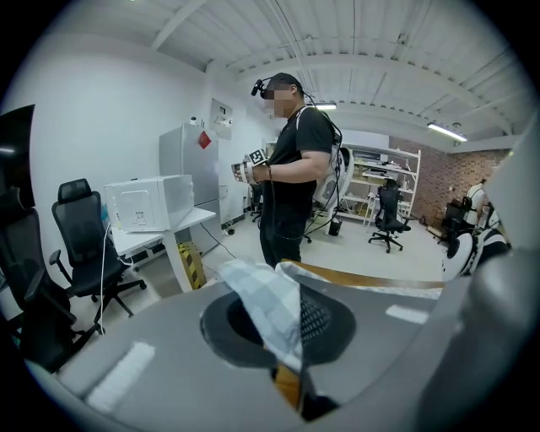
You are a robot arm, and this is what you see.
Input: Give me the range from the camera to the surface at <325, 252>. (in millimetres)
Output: Around 1660mm
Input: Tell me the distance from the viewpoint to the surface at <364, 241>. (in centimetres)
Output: Around 188.6cm
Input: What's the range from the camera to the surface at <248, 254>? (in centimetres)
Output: Around 160.2cm
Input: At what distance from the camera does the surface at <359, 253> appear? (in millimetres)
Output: Around 1608mm
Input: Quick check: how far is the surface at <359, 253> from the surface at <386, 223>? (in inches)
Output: Around 25.3in
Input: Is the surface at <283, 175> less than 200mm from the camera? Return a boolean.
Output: False
